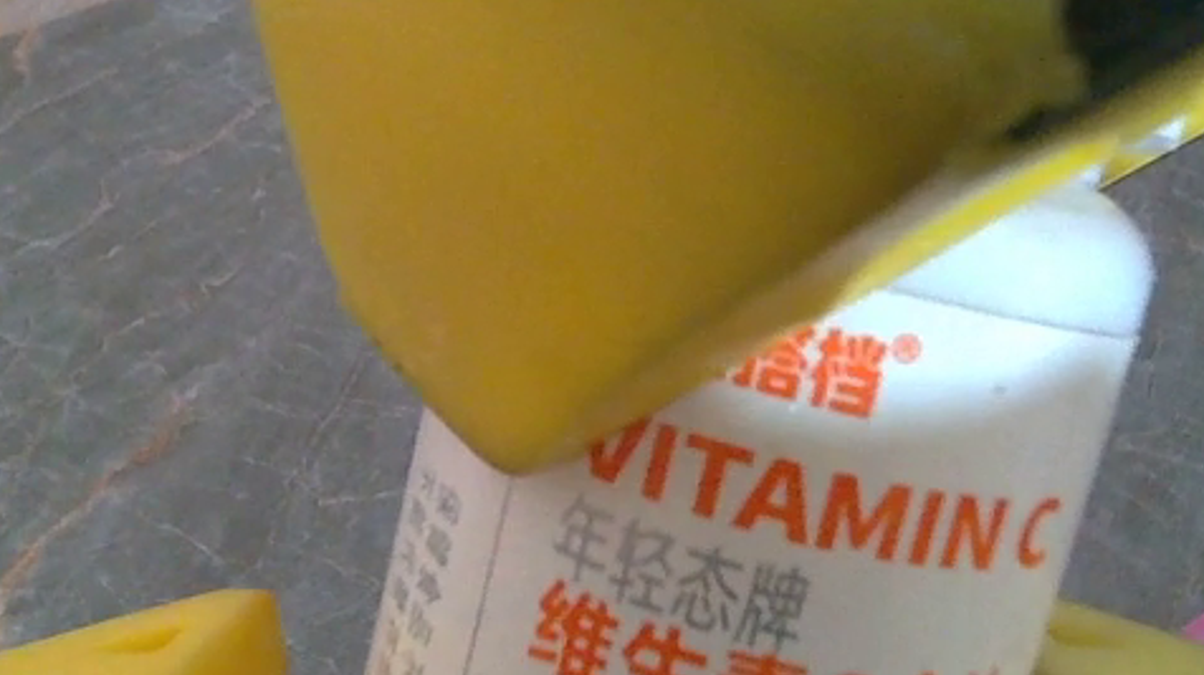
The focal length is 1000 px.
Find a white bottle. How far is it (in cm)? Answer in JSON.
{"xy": [782, 595], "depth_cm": 5.3}
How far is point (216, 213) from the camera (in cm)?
36.0
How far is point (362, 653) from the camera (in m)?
0.248
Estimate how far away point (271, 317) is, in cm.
32.5
